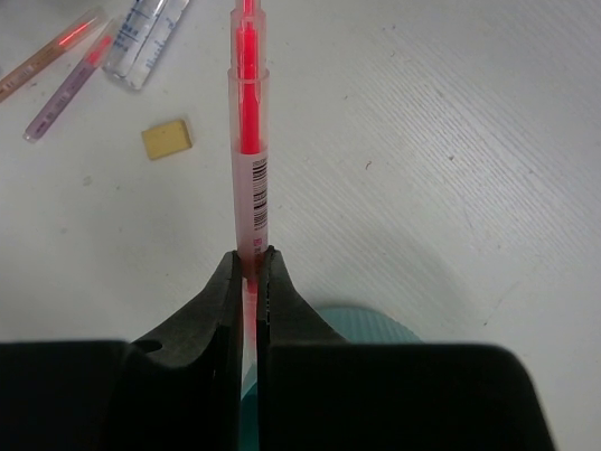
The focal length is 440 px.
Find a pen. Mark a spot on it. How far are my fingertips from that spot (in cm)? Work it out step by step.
Where the fingertips would meet: at (256, 261), depth ≈ 14.9 cm
Pen: at (99, 49), depth ≈ 34.0 cm
Forward = object depth − fingertip depth = 34.0 − 14.9 = 19.1 cm
Right of the fingertips ≈ -12.8 cm
Down from the fingertips ≈ -13.9 cm
Distance = √(forward² + right² + down²) = √(19.1² + (-12.8)² + (-13.9)²) = 26.9 cm
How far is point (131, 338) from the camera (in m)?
0.360
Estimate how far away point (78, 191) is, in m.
0.356
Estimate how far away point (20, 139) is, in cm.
35.9
